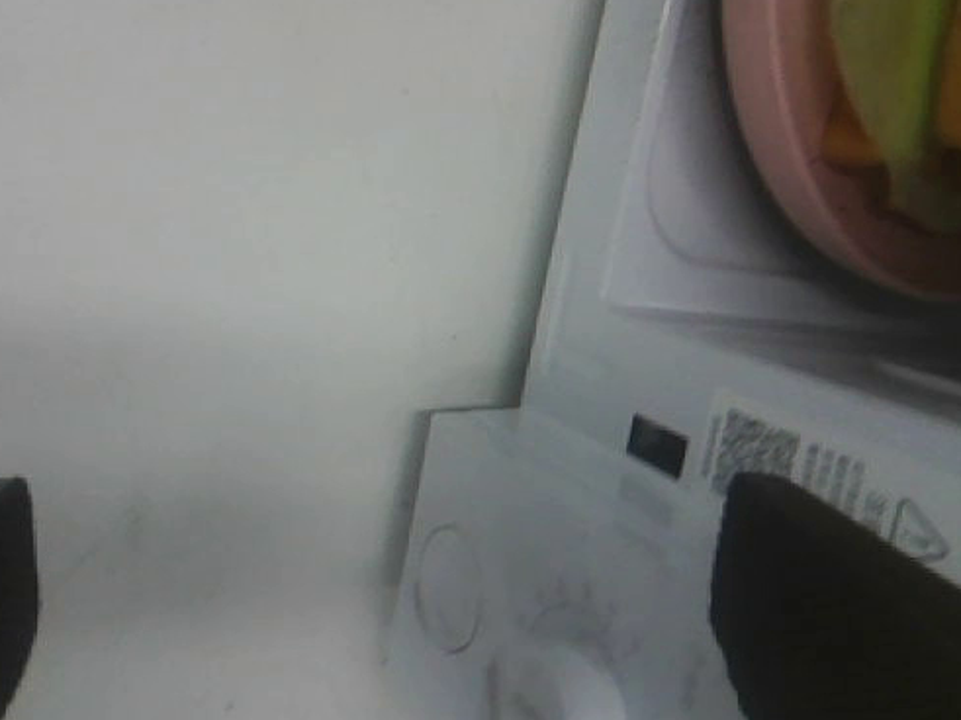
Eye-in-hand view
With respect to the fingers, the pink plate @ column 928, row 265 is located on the right.
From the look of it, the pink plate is 316 millimetres from the camera.
